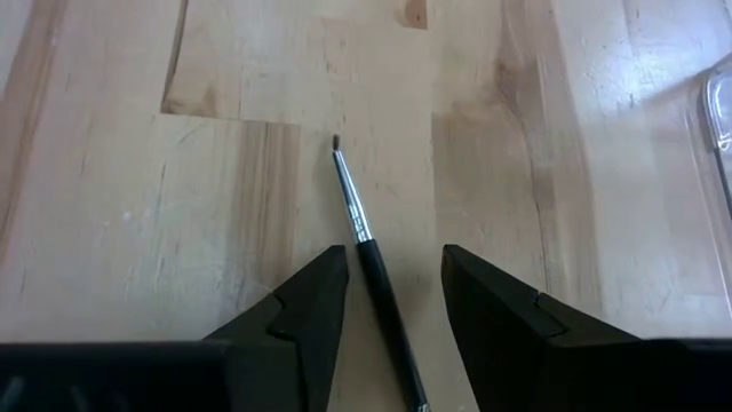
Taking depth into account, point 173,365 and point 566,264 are 12.5 centimetres apart.
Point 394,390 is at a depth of 10.8 centimetres.
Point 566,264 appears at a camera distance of 12.4 centimetres.
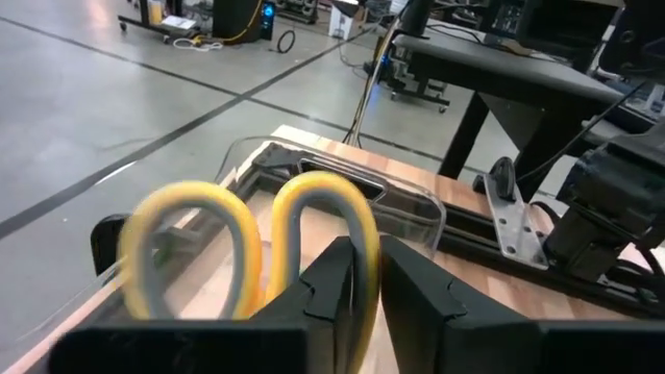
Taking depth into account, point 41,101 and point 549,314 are 274.2 centimetres apart.
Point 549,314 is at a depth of 32.6 centimetres.
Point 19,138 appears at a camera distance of 175.9 centimetres.
